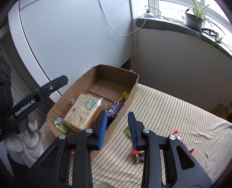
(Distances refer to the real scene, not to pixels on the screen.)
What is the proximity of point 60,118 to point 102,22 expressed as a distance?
431 mm

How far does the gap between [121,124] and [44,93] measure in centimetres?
19.1

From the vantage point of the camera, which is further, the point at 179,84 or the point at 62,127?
the point at 179,84

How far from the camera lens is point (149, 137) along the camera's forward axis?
67mm

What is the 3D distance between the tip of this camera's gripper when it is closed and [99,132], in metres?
0.056

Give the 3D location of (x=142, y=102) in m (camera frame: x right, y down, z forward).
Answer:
(0.076, 0.032, 0.260)

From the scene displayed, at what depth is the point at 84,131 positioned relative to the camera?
7.5 cm

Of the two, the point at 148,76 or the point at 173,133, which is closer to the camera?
the point at 173,133

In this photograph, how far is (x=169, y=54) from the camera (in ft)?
1.642

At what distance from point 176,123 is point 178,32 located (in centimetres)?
52.8

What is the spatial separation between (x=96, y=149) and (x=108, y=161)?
150 mm

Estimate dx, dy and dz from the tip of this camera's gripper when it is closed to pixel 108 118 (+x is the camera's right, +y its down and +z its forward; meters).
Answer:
(-0.018, 0.024, 0.065)

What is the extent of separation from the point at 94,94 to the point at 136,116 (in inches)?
6.05

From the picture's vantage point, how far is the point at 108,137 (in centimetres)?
19.1

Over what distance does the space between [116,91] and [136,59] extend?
54.3cm

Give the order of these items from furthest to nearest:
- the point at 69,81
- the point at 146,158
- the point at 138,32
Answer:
the point at 138,32 > the point at 69,81 > the point at 146,158

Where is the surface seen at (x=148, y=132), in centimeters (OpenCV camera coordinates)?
(3.0, 3.9, 7.4)

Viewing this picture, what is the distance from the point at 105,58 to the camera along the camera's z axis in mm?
448

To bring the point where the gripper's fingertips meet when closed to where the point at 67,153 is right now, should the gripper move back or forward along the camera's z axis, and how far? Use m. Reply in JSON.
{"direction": "back", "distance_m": 0.076}

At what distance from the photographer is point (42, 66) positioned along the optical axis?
0.202 metres

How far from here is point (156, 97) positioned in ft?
0.853

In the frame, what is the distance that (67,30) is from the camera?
0.715 ft

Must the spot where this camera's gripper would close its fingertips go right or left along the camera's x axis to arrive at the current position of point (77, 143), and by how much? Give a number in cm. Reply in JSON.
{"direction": "left", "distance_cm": 3.2}

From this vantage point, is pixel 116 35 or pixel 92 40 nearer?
pixel 92 40

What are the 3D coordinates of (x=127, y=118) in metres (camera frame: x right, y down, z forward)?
(0.029, 0.073, 0.233)

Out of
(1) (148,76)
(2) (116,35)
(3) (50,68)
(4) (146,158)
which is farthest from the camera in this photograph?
(1) (148,76)

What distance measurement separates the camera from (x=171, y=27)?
362 mm
